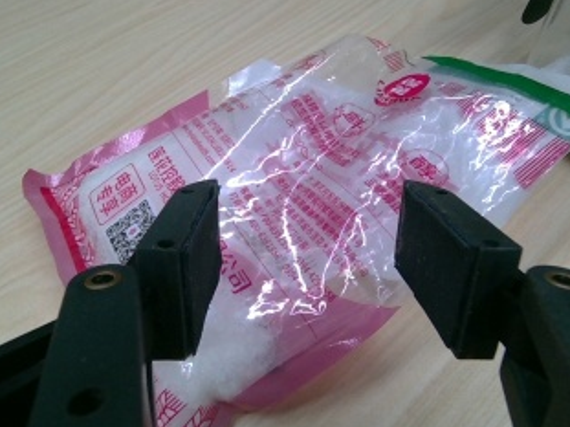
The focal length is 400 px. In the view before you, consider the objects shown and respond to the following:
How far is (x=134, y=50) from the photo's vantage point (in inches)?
11.29

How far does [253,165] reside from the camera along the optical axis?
166mm

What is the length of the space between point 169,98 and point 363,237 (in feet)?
0.54

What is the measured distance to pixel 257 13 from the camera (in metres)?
0.30

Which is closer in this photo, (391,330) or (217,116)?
(391,330)

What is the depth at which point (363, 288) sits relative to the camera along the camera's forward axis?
5.49 inches

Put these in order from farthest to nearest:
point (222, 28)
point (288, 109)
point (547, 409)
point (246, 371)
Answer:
1. point (222, 28)
2. point (288, 109)
3. point (246, 371)
4. point (547, 409)

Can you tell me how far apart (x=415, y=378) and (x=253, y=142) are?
0.367ft

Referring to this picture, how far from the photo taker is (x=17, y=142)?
239 millimetres

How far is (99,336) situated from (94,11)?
354 millimetres

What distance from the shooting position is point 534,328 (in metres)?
0.07

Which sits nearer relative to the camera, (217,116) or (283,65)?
(217,116)

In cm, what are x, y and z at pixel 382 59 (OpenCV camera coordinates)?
(4.8, -7.7, 19.8)

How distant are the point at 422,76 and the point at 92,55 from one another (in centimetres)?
23.3

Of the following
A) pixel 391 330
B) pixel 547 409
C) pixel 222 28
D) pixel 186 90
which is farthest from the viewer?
pixel 222 28

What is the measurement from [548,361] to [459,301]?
0.02 meters

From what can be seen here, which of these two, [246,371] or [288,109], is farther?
[288,109]

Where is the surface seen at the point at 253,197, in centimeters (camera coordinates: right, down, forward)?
(-1.3, -0.7, 16.1)

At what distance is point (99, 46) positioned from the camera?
29.5cm

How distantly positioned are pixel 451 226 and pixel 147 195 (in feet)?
0.41

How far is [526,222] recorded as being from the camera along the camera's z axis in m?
0.17

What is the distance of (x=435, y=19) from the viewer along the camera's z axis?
0.27m

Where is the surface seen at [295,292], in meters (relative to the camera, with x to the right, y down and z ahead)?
(0.004, 0.028, 0.139)
